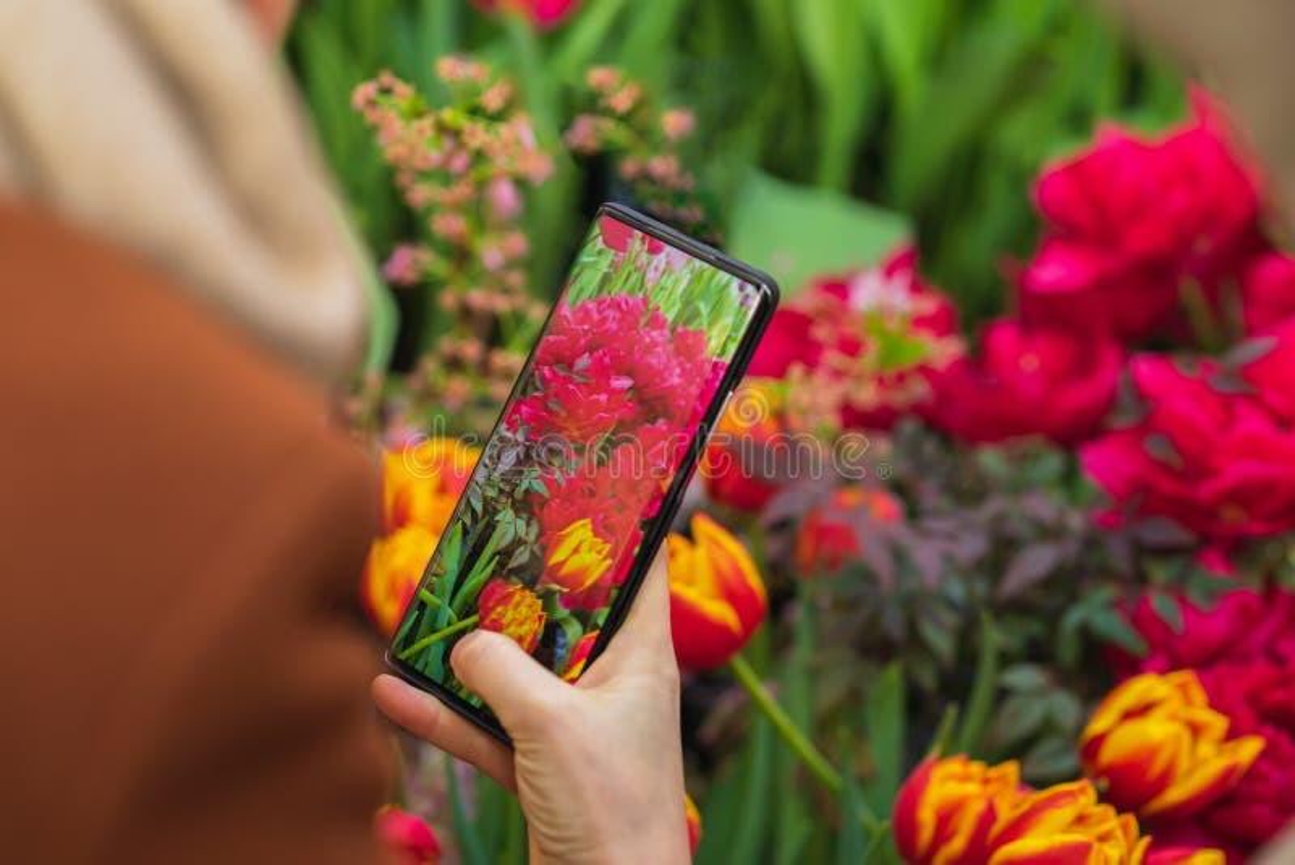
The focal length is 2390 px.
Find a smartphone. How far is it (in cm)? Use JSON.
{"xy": [586, 452], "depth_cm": 77.2}
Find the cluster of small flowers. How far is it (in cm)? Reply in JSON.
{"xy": [460, 216], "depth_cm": 98.4}
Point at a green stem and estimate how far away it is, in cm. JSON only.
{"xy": [797, 737], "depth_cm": 87.2}
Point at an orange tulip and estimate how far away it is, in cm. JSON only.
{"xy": [1163, 747], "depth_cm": 82.7}
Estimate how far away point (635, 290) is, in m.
0.777
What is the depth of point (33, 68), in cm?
59.5
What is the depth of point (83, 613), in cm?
57.6
